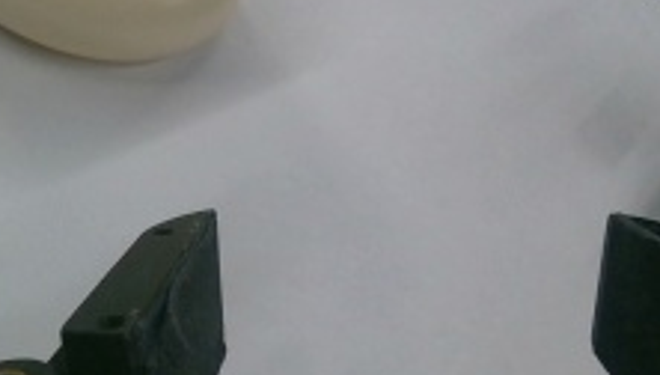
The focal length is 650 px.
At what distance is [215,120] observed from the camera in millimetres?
220

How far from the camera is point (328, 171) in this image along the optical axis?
0.756 ft

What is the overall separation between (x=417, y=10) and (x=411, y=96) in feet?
0.210

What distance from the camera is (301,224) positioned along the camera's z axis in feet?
0.691

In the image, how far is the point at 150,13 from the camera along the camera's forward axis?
19.8cm

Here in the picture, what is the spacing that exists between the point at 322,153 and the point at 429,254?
53 mm

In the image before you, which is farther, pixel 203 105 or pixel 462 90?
pixel 462 90

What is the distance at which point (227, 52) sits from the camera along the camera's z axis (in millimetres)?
242

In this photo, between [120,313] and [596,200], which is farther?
[596,200]

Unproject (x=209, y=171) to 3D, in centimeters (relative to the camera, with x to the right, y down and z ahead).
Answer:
(-3.8, -0.5, 20.7)

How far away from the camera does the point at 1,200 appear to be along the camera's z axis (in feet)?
0.561

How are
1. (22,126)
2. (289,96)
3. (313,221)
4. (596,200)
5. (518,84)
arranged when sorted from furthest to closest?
(518,84)
(596,200)
(289,96)
(313,221)
(22,126)

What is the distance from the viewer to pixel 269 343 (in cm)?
18.0

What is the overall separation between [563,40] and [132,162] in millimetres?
271

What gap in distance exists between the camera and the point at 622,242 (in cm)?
9.9

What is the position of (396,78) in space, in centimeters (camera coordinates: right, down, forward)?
(2.9, -4.6, 28.0)

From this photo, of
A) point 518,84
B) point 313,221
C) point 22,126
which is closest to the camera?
point 22,126

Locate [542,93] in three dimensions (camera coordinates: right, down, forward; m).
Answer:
(0.107, -0.047, 0.329)

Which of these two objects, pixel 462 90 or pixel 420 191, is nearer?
pixel 420 191

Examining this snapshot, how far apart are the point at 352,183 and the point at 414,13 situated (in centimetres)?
12.1

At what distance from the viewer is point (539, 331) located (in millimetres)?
231

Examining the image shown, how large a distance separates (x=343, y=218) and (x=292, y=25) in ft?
0.301

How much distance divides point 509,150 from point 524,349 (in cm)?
9.9
